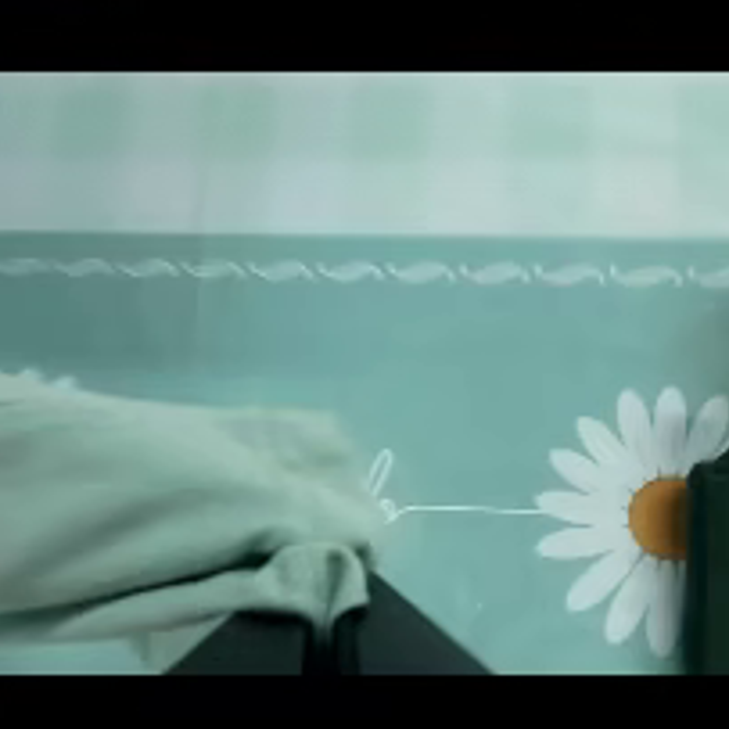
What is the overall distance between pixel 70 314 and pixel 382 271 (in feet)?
0.551

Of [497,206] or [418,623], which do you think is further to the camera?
[497,206]

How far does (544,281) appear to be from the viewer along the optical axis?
1.382ft

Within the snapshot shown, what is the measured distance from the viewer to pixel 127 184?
0.448 metres

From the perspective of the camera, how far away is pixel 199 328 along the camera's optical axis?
0.429 meters

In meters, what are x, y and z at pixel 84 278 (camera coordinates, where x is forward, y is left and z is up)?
(0.439, 0.151, 0.046)

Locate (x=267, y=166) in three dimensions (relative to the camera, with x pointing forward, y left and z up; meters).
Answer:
(0.444, 0.052, 0.105)

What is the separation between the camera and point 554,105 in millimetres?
439

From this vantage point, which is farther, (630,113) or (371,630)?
(630,113)

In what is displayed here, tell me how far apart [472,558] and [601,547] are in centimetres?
6.1

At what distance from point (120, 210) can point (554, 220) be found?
22.8cm

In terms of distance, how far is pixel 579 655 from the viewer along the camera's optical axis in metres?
0.394

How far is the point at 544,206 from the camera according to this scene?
42.8 cm

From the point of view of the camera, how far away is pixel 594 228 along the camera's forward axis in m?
0.424

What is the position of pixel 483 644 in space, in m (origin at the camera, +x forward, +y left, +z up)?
(0.398, -0.058, -0.137)

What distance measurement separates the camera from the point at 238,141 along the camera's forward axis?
448 millimetres

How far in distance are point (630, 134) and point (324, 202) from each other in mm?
157

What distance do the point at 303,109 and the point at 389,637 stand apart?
35.8 cm

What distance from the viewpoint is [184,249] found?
438mm

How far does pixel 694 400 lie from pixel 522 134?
159 mm
